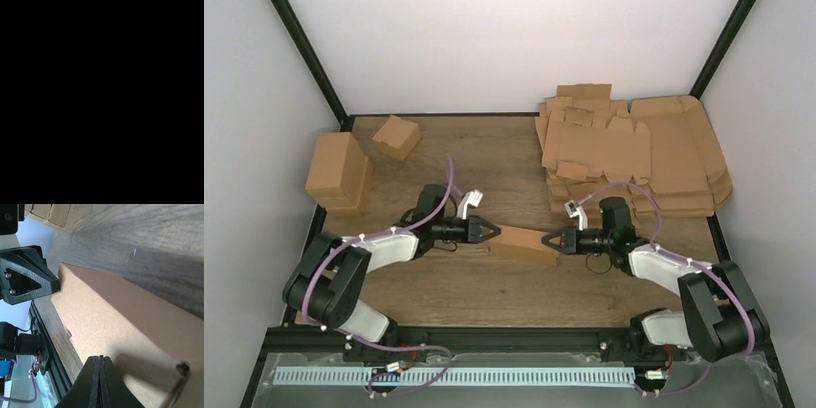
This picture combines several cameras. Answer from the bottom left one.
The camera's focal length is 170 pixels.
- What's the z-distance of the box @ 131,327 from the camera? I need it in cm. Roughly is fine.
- 9 centimetres
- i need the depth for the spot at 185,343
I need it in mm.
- 84 millimetres
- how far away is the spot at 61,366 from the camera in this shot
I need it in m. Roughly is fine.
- 0.36 metres
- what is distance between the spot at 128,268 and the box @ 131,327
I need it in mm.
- 172 millimetres
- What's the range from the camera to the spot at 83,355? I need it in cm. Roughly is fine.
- 13 centimetres
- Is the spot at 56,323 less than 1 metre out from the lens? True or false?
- true
